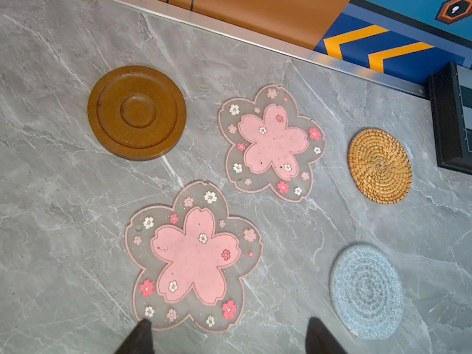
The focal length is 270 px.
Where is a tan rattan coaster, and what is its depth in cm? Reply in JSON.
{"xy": [380, 166], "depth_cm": 39.5}
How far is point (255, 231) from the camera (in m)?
0.328
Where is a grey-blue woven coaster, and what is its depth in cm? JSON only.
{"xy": [366, 290], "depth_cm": 34.3}
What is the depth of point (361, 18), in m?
0.387
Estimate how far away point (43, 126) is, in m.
0.297
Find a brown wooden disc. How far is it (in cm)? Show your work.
Position in the image: (135, 112)
Endpoints: (88, 113), (186, 113)
Size in the image = 186 - 88 = 98 px
Actual size ≈ 10.8 cm
Depth = focal length × actual size / size in the image = 270 × 10.8 / 98 = 29.8 cm
